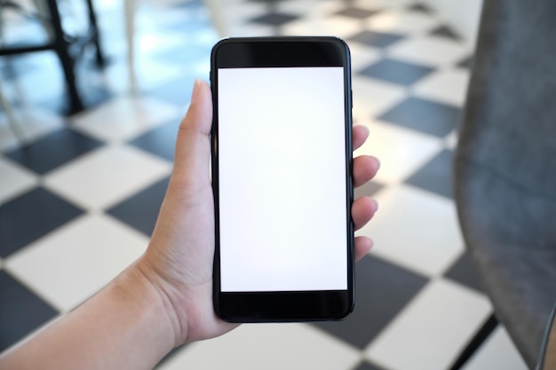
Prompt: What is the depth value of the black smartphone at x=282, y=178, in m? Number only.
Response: 0.48

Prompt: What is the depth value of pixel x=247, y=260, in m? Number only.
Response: 0.48

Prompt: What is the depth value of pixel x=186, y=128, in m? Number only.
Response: 0.47

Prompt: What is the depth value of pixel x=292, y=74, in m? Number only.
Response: 0.48

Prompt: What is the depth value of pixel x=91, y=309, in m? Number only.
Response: 0.46

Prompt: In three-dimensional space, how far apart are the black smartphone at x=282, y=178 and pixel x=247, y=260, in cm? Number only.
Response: 5

